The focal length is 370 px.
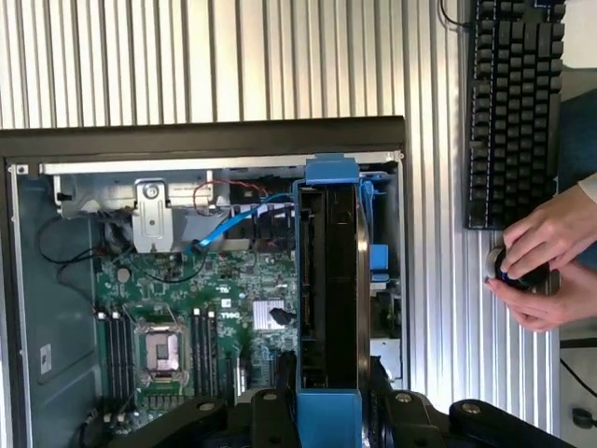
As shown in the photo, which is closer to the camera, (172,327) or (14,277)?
(14,277)

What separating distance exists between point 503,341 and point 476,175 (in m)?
0.256

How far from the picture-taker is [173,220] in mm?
450

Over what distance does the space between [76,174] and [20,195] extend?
0.059m

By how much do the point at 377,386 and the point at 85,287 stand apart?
50.3 cm

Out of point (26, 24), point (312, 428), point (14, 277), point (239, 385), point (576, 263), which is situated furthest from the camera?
point (26, 24)

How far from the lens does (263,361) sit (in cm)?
53.1

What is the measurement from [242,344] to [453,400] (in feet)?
1.098

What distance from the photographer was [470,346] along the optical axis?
55.3 cm

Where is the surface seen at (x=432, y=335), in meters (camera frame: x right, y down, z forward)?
(0.203, 0.162, 0.552)

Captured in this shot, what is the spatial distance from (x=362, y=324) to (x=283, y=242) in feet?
1.339

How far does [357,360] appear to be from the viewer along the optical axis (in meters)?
0.114

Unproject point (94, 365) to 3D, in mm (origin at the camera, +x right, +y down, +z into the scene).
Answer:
(-290, 196, 520)

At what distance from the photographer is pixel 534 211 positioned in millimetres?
472

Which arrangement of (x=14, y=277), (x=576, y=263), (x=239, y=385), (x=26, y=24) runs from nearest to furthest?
(x=14, y=277) < (x=239, y=385) < (x=576, y=263) < (x=26, y=24)

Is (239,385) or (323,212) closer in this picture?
(323,212)

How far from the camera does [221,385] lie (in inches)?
20.81

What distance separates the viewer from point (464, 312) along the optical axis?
552 mm

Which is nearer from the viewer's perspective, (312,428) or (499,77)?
(312,428)

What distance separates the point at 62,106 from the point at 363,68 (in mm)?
449

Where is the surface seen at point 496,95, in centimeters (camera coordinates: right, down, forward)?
(27.5, -18.3, 50.3)

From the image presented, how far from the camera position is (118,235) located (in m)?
0.532

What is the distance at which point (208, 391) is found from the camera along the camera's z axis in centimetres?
52.8
